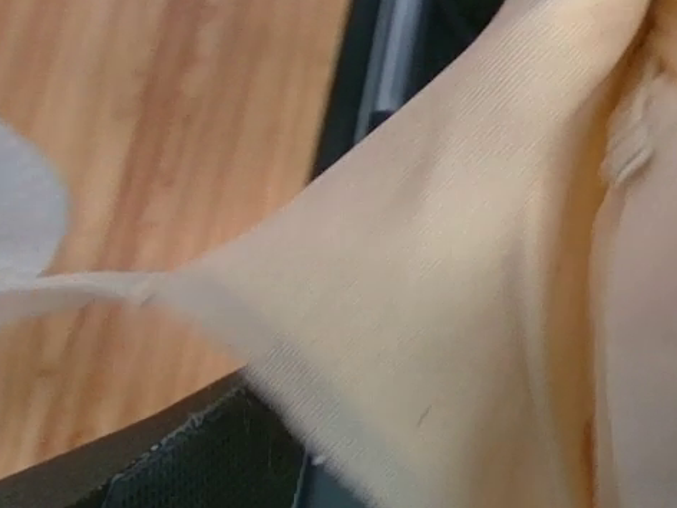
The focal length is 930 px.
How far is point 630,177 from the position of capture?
0.10m

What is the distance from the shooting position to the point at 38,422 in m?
0.35

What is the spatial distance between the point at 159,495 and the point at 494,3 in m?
0.37

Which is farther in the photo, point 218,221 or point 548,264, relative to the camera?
point 218,221

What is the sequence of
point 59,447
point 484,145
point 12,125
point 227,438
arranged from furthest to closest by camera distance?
point 12,125
point 59,447
point 227,438
point 484,145

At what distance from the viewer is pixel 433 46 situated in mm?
454

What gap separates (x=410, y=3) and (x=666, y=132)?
379mm

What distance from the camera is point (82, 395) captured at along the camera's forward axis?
0.35 m

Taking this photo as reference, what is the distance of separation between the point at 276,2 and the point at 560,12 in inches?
13.75

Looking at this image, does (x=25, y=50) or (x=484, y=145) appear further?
(x=25, y=50)

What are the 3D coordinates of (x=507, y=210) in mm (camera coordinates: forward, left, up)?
(99, -18, 5)

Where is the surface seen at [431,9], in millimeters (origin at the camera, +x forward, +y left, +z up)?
(459, -46, 120)

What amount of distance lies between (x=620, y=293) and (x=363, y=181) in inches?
1.22

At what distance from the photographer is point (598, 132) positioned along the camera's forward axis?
0.342 ft

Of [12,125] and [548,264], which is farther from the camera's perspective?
[12,125]

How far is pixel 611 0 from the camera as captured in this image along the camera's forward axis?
98 millimetres

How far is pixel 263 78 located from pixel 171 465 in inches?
12.91

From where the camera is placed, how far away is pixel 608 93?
103 millimetres

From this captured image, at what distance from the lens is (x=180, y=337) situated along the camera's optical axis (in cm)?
37.4

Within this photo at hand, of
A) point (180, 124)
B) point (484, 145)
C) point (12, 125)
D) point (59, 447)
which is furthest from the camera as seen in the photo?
point (180, 124)

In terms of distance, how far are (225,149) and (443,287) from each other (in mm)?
312

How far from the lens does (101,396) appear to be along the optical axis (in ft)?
1.17

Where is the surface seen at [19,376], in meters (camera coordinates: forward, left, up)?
(0.350, 0.103, -0.041)
